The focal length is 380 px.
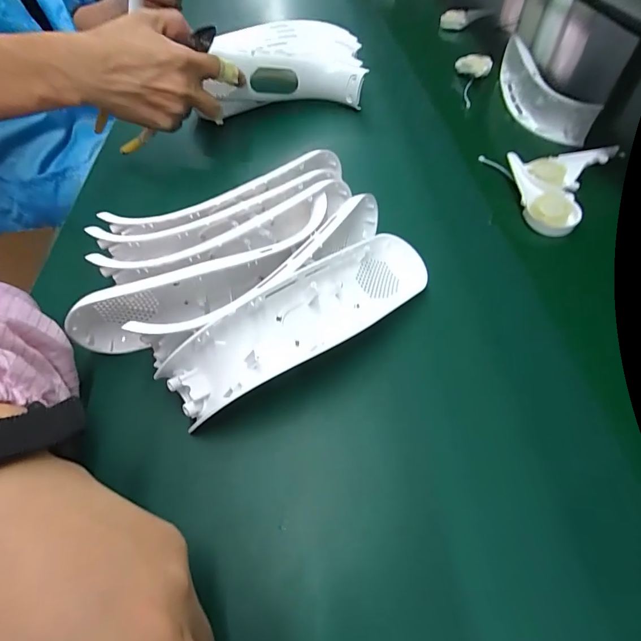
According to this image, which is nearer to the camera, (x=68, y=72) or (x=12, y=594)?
(x=12, y=594)

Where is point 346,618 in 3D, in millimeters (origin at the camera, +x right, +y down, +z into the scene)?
(24, 275, 349)

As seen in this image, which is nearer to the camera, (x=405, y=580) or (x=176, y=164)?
(x=405, y=580)

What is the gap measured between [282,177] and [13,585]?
276 mm

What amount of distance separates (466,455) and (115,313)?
0.35 m

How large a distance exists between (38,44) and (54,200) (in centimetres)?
39.4

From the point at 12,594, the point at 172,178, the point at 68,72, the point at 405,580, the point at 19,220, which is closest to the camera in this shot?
the point at 12,594

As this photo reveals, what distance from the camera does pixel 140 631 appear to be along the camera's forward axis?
116 millimetres

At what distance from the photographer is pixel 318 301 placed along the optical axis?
0.25m

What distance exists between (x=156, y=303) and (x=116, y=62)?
0.22 metres

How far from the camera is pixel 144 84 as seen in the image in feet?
1.10

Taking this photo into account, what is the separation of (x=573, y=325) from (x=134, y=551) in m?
0.39

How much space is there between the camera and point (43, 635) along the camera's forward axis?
0.11 metres

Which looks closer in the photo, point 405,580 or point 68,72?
point 68,72

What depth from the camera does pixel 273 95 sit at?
17.41 inches

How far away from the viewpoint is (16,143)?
0.61 m

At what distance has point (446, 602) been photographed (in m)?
0.35

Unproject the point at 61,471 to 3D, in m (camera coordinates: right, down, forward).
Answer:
(-0.099, 0.058, 0.145)

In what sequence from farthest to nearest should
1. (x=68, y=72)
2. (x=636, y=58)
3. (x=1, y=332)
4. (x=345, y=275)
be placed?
(x=636, y=58)
(x=68, y=72)
(x=345, y=275)
(x=1, y=332)

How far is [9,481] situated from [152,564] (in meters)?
0.06

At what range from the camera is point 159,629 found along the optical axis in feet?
0.39

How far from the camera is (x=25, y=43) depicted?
30.7 cm

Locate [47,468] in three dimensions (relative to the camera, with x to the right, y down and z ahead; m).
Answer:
(-0.103, 0.056, 0.143)
